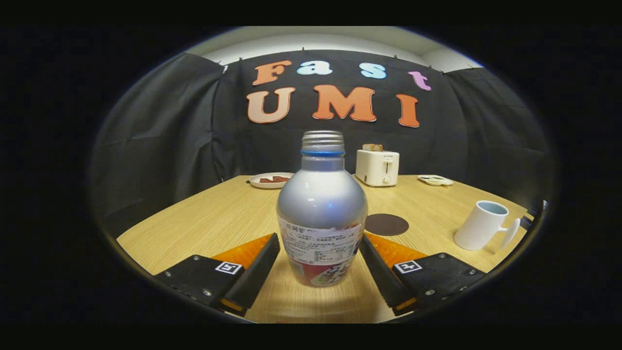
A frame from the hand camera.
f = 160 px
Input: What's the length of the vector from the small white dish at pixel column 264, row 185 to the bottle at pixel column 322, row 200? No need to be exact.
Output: about 18 inches
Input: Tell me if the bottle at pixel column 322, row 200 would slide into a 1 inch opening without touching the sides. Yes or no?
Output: no
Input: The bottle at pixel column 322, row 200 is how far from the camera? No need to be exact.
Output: about 4 inches
